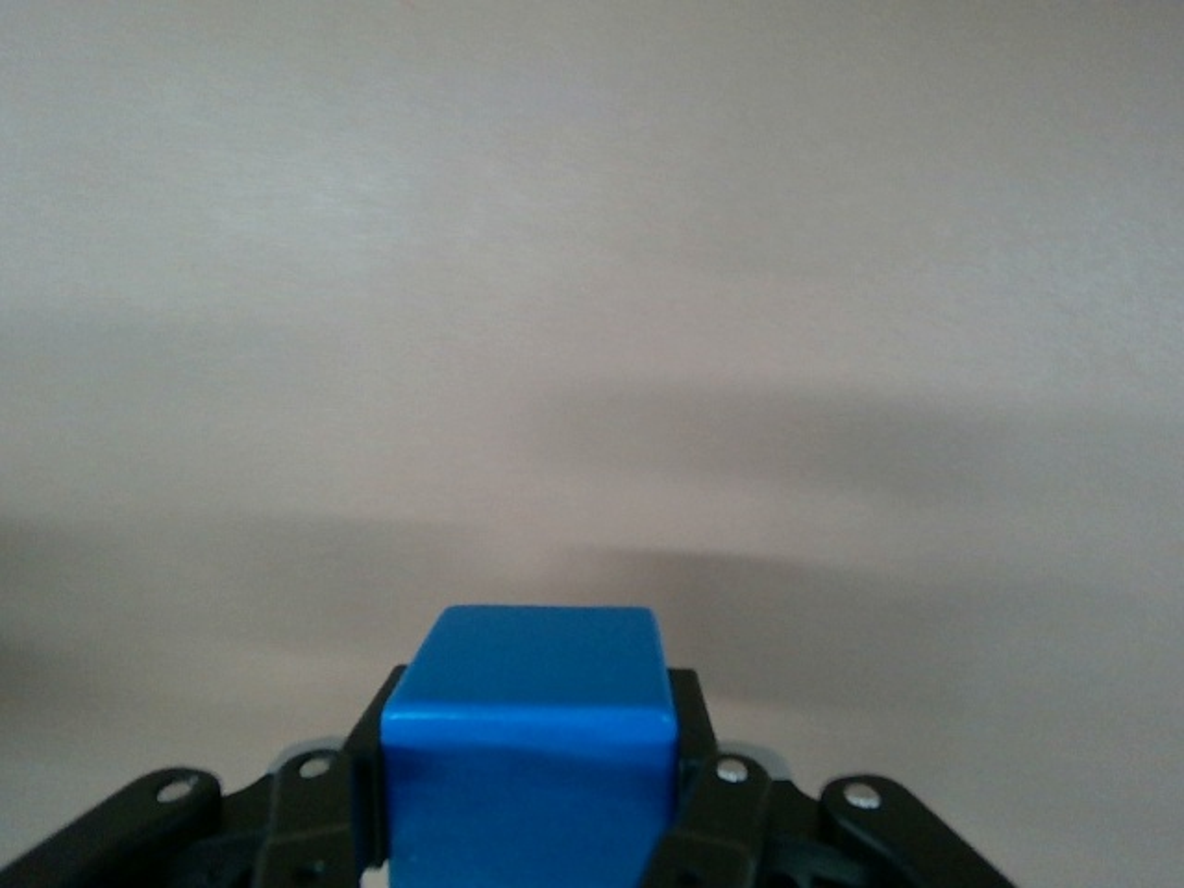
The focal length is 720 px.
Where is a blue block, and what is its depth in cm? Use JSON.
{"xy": [528, 768], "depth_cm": 12.0}
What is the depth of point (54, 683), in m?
0.286
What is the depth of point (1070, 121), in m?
0.229
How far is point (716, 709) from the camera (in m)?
0.275
